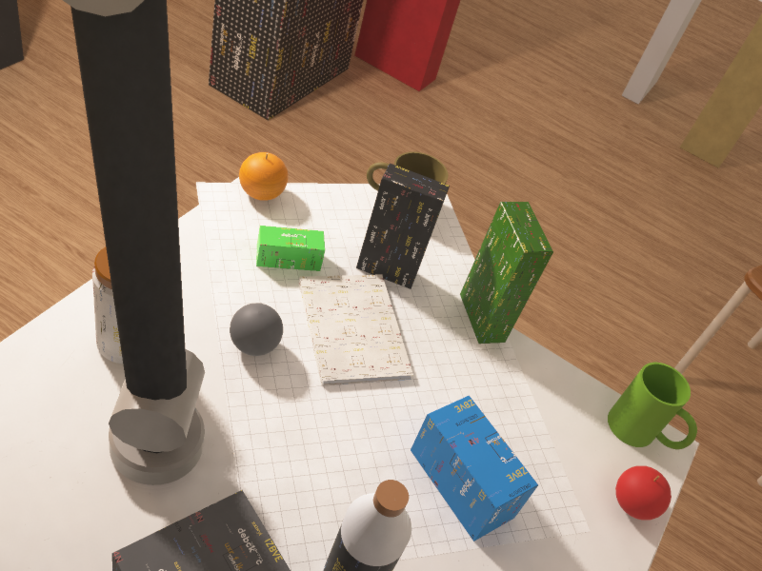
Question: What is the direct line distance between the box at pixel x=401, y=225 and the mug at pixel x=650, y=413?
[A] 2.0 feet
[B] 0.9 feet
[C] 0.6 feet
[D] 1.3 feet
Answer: D

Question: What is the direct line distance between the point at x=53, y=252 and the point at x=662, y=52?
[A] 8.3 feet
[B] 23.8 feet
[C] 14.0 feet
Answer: A

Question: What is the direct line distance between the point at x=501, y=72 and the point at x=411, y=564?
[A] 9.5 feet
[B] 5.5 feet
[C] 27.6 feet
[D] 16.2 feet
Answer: A

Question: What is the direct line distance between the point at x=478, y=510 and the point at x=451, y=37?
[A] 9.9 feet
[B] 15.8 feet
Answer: A

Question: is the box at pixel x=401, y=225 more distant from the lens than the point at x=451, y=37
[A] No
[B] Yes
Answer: A

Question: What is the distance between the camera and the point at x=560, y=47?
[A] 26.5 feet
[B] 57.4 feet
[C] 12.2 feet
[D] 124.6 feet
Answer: C

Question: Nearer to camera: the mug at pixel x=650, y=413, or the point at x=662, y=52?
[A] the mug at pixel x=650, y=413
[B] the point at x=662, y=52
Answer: A

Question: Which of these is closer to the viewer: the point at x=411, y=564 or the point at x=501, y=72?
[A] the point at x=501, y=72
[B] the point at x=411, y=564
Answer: B

